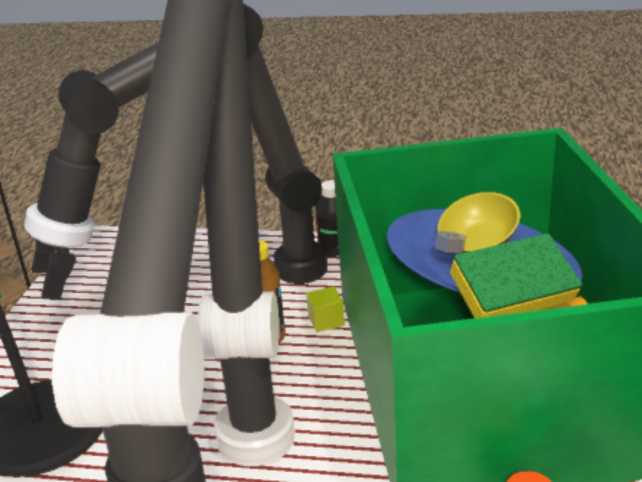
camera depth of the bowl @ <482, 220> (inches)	42
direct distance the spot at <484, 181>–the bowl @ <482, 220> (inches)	3
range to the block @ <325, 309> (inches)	44
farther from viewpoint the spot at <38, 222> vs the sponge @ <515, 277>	spot at <38, 222>
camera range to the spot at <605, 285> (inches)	39
